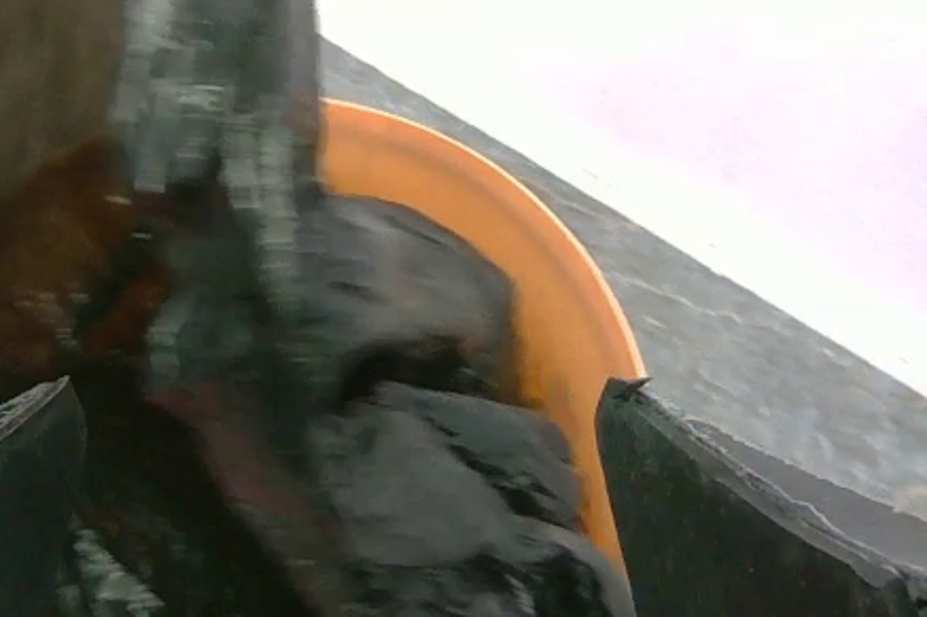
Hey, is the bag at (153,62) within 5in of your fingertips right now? yes
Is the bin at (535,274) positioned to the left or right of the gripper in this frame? right
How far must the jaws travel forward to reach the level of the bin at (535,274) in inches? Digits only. 5.5
